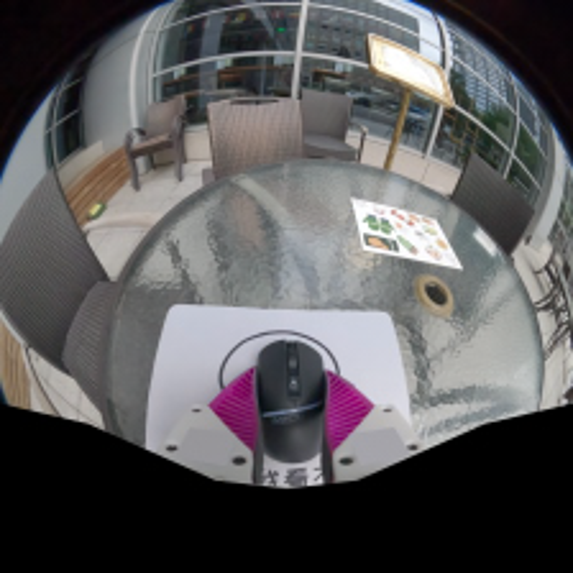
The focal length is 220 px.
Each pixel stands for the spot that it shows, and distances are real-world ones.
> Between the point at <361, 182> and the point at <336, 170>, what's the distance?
Close to 7.8 centimeters.
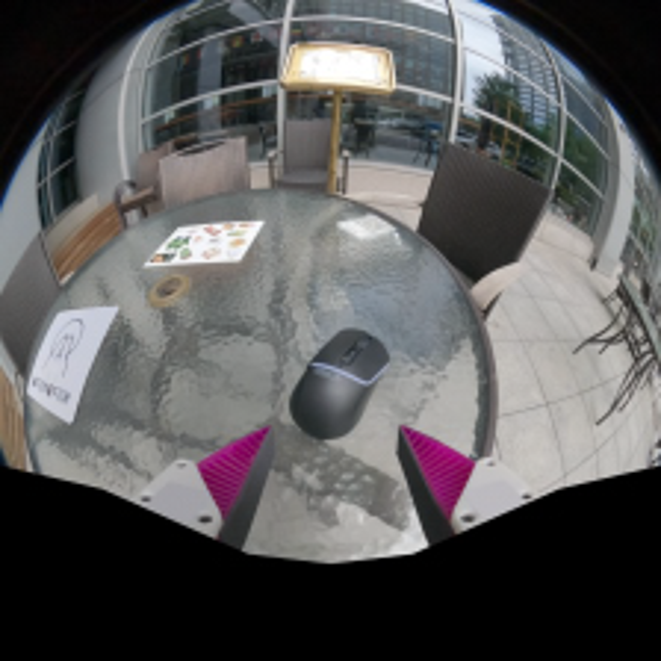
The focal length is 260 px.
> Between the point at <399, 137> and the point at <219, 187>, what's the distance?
Close to 217.0 centimeters.
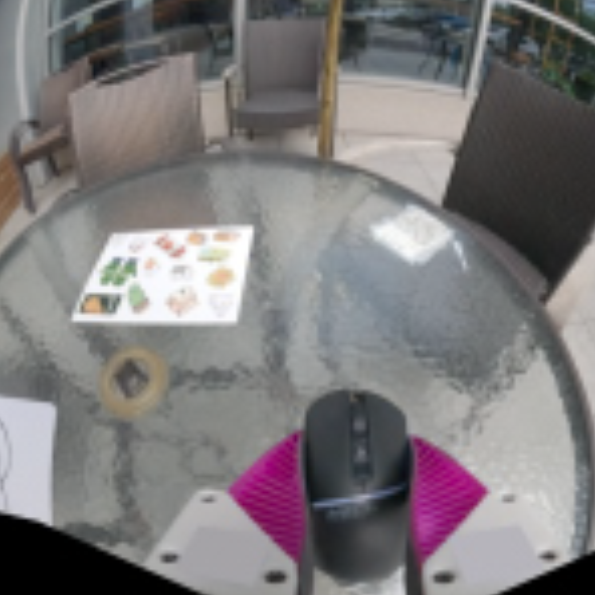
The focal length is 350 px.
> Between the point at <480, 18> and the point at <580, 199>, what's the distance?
Close to 216.2 centimeters.
